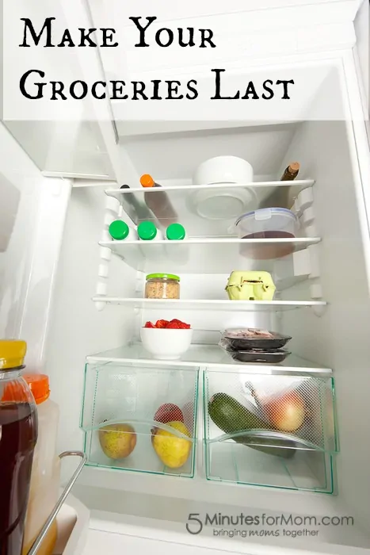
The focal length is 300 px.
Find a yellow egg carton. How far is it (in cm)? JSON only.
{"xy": [250, 286], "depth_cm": 65.0}
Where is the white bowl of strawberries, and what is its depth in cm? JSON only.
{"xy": [166, 338], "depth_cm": 61.9}
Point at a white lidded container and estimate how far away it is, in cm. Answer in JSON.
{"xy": [268, 224], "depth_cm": 66.0}
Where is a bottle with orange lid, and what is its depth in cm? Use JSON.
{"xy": [158, 201], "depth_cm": 73.6}
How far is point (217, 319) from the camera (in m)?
0.884
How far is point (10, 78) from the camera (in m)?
0.390
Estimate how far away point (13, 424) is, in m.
0.300
